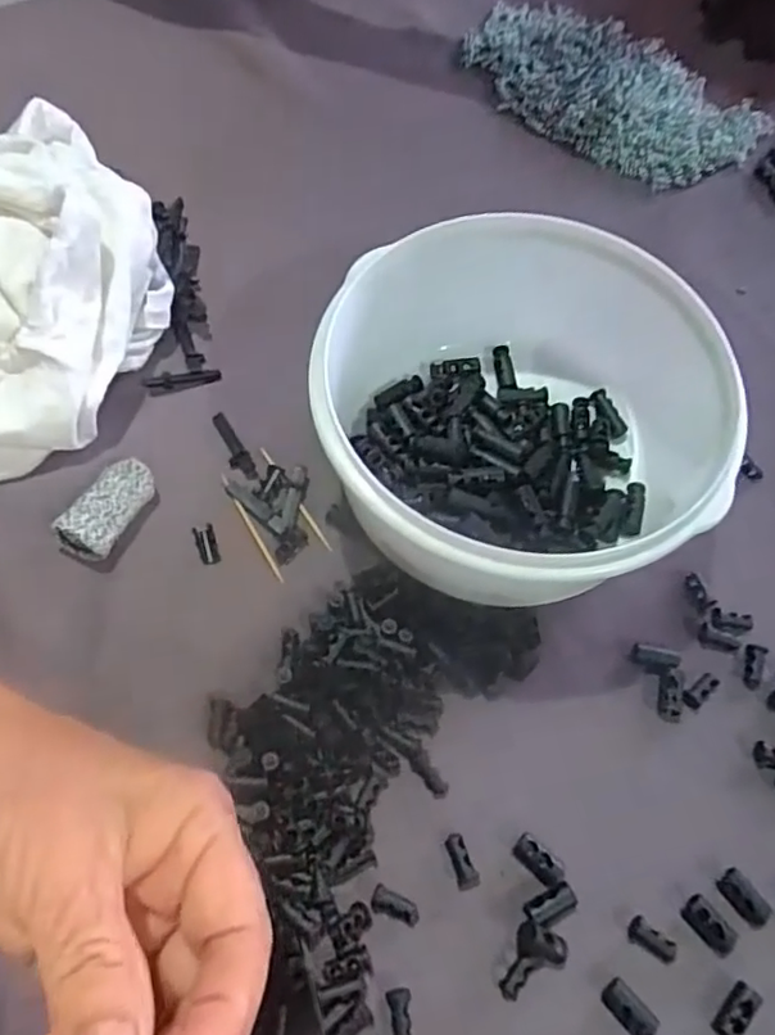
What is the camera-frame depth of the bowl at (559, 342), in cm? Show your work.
Edges: (310, 408), (747, 408)
Actual span across the line of sight ~ 18.3 cm
Span in the image = 747 - 310 = 437 px
Focal length ~ 730 px
Distance = focal length * actual span / span in the image = 730 * 18.3 / 437 = 30.6 cm
